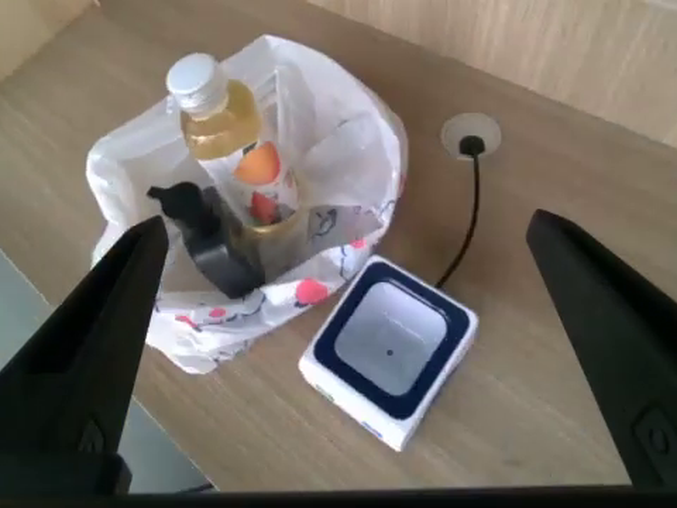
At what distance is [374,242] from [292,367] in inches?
5.23

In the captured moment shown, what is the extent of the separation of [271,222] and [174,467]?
84.1 centimetres

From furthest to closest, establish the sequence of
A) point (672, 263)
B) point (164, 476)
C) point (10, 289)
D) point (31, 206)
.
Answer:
point (10, 289)
point (164, 476)
point (31, 206)
point (672, 263)

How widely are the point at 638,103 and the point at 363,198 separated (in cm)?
26.2

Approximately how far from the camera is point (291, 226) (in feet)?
1.478

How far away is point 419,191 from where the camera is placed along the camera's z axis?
0.458 m

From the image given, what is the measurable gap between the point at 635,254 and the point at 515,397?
16.3 cm

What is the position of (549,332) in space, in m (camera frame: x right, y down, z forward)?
(0.172, 0.064, 0.386)

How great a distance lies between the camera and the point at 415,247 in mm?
431

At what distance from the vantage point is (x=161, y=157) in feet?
1.472

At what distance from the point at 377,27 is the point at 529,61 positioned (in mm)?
187

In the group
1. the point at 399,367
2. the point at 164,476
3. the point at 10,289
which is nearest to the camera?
the point at 399,367

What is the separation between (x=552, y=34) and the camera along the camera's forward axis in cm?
42.3

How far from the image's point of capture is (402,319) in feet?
1.119

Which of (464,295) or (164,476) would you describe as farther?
(164,476)

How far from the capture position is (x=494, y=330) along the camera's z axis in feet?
1.288

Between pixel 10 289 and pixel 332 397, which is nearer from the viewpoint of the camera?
pixel 332 397

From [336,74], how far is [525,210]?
21.5 centimetres

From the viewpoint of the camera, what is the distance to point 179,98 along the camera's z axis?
1.019ft

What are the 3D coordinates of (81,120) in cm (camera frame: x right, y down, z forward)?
(-32.5, -16.9, 56.0)

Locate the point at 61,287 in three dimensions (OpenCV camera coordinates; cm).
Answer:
(-29.0, 3.5, 46.3)

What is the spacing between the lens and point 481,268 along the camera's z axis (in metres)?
0.416

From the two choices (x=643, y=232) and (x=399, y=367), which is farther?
(x=643, y=232)
